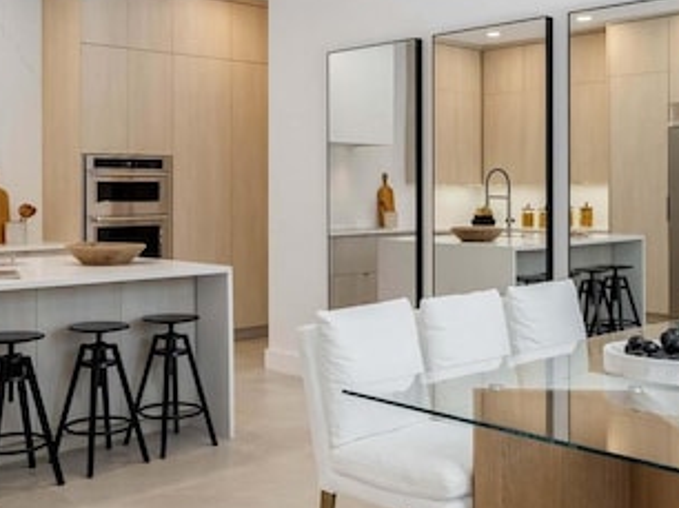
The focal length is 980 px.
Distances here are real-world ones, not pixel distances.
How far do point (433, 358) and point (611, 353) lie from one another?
581mm

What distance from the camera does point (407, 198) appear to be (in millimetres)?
5666

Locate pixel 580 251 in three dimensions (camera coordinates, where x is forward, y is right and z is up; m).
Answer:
(4.92, 1.19, 0.02)

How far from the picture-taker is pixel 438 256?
5556mm

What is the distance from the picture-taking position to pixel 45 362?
4.53m

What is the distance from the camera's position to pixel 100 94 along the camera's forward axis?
266 inches

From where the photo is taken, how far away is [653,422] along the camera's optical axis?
7.58 feet

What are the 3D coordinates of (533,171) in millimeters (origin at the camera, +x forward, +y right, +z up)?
(5056, 992, 426)

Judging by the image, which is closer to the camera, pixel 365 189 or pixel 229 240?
pixel 365 189

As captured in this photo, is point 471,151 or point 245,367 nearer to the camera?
point 471,151

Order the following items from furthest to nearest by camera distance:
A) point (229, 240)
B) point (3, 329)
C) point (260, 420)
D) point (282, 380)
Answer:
point (229, 240) > point (282, 380) > point (260, 420) > point (3, 329)

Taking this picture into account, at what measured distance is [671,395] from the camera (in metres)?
2.56

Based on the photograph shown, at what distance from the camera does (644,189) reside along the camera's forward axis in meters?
4.60

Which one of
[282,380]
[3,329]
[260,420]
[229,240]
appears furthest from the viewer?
[229,240]

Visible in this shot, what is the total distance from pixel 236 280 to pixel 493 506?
5.14 m

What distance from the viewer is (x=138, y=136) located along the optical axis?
6.96 meters

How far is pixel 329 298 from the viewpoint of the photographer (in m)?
6.11

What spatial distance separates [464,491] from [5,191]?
5.08 metres

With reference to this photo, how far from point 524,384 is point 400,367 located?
449 millimetres

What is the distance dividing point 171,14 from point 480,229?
3.19 m

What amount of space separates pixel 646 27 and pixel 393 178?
1.73 metres

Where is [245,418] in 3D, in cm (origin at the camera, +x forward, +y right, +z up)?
(532, -51, -88)

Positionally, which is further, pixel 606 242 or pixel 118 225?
pixel 118 225
